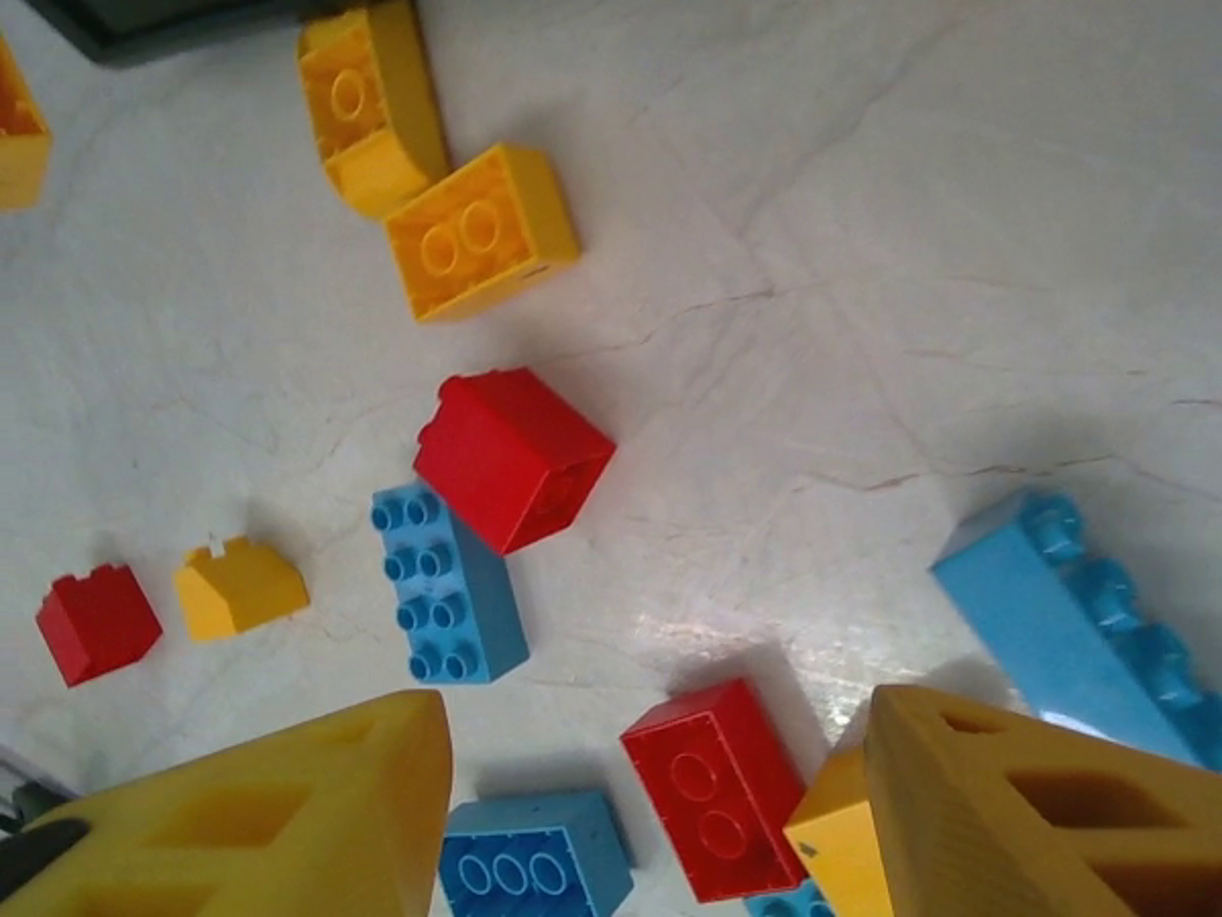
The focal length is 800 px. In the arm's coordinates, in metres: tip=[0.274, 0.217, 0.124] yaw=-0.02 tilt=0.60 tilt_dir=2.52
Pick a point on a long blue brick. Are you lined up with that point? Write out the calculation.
Long blue brick: at (532, 854)
Where the gripper would land if lowered straight down: (886, 521)
Offset right in the image ≈ -0.100 m
Offset up in the image ≈ -0.113 m
Image right, in the arm's axes = (cos(yaw), sin(yaw)) = (cos(-0.02), sin(-0.02)) = (1.000, -0.020)
Image up, in the arm's axes = (-sin(yaw), cos(yaw)) = (0.020, 1.000)
Move = offset right × image right + offset up × image up = -0.100 × (1.000, -0.020) + (-0.113) × (0.020, 1.000) = (-0.102, -0.111) m
Goal = tip + move = (0.274, 0.217) + (-0.102, -0.111) = (0.172, 0.106) m
Distance to move = √((-0.102)² + (-0.111)²) = 0.151 m
Lined up (within 0.02 m)? 0.151 ≥ 0.02, so no
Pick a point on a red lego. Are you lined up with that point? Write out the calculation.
Red lego: at (717, 773)
Where the gripper would land if lowered straight down: (886, 521)
Offset right in the image ≈ -0.036 m
Offset up in the image ≈ -0.066 m
Image right, in the arm's axes = (cos(yaw), sin(yaw)) = (cos(-0.02), sin(-0.02)) = (1.000, -0.020)
Image up, in the arm's axes = (-sin(yaw), cos(yaw)) = (0.020, 1.000)
Move = offset right × image right + offset up × image up = -0.036 × (1.000, -0.020) + (-0.066) × (0.020, 1.000) = (-0.037, -0.065) m
Goal = tip + move = (0.274, 0.217) + (-0.037, -0.065) = (0.237, 0.152) m
Distance to move = √((-0.037)² + (-0.065)²) = 0.075 m
Lined up (within 0.02 m)? 0.075 ≥ 0.02, so no
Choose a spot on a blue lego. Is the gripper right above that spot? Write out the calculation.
Blue lego: at (459, 616)
Where the gripper would land if lowered straight down: (886, 521)
Offset right in the image ≈ -0.120 m
Offset up in the image ≈ -0.038 m
Image right, in the arm's axes = (cos(yaw), sin(yaw)) = (cos(-0.02), sin(-0.02)) = (1.000, -0.020)
Image up, in the arm's axes = (-sin(yaw), cos(yaw)) = (0.020, 1.000)
Move = offset right × image right + offset up × image up = -0.120 × (1.000, -0.020) + (-0.038) × (0.020, 1.000) = (-0.121, -0.036) m
Goal = tip + move = (0.274, 0.217) + (-0.121, -0.036) = (0.153, 0.181) m
Distance to move = √((-0.121)² + (-0.036)²) = 0.126 m
Lined up (within 0.02 m)? 0.126 ≥ 0.02, so no
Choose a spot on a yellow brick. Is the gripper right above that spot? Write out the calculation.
Yellow brick: at (233, 591)
Where the gripper would land if lowered straight down: (886, 521)
Offset right in the image ≈ -0.226 m
Offset up in the image ≈ -0.048 m
Image right, in the arm's axes = (cos(yaw), sin(yaw)) = (cos(-0.02), sin(-0.02)) = (1.000, -0.020)
Image up, in the arm's axes = (-sin(yaw), cos(yaw)) = (0.020, 1.000)
Move = offset right × image right + offset up × image up = -0.226 × (1.000, -0.020) + (-0.048) × (0.020, 1.000) = (-0.227, -0.043) m
Goal = tip + move = (0.274, 0.217) + (-0.227, -0.043) = (0.047, 0.174) m
Distance to move = √((-0.227)² + (-0.043)²) = 0.231 m
Lined up (within 0.02 m)? 0.231 ≥ 0.02, so no
